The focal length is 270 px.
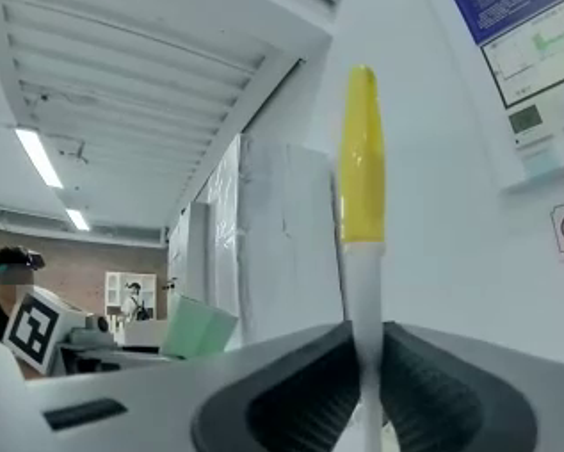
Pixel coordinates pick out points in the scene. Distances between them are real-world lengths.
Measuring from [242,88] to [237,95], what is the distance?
9.7 centimetres

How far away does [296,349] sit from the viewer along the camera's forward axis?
0.090 meters

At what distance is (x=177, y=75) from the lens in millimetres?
1829

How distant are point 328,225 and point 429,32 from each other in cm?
77.0

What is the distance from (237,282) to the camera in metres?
0.769

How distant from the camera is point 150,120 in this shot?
2.294 m

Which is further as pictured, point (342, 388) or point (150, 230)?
point (150, 230)

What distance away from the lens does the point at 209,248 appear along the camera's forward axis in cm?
108.3

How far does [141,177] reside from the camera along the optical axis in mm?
3233

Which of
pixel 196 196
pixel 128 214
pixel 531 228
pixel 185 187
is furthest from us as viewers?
pixel 128 214

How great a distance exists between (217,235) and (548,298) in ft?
3.165

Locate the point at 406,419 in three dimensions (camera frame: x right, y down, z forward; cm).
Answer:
(4.0, 7.3, 8.2)

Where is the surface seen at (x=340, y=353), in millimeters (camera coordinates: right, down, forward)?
(20, 48, 95)

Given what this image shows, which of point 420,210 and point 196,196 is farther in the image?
point 196,196

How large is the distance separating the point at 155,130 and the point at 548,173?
110.93 inches

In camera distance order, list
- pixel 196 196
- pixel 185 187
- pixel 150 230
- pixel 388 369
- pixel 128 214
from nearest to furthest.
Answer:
pixel 388 369
pixel 196 196
pixel 185 187
pixel 128 214
pixel 150 230

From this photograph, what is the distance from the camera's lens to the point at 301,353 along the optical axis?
0.088 meters

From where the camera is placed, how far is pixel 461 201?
1.859ft

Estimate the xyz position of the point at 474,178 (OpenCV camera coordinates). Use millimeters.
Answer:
(466, -110, 537)

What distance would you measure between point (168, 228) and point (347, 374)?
5.387m

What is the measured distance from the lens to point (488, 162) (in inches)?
19.81

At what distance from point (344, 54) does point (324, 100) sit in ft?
0.792

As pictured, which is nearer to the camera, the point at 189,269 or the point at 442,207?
the point at 442,207
